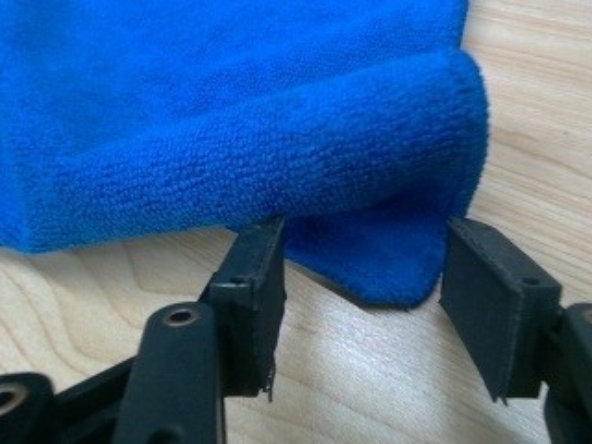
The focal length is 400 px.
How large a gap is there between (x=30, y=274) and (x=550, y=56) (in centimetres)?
20.9

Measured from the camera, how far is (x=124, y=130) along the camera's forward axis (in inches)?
6.24

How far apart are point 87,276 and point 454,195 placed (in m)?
0.118

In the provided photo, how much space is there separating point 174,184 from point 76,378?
0.068 metres

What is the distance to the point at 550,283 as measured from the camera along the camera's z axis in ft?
0.202

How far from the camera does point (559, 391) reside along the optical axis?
0.196 feet

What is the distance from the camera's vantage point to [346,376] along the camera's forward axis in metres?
0.107

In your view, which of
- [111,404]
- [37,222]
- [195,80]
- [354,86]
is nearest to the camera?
[111,404]

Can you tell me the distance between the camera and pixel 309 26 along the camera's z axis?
0.581 ft

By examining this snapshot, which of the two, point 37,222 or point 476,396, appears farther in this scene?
point 37,222

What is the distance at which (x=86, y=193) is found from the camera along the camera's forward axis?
0.108 metres

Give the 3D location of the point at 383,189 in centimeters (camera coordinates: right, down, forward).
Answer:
(2.1, -0.8, 9.4)

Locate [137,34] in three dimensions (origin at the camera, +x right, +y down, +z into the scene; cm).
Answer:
(-7.5, -9.0, 19.7)

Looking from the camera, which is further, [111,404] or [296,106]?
[296,106]

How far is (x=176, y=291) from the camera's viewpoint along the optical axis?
0.130 metres

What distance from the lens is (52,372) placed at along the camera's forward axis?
124 millimetres

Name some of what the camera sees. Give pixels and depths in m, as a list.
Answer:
- cloth (217, 139): 0.098 m

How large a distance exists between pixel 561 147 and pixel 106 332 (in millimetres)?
160
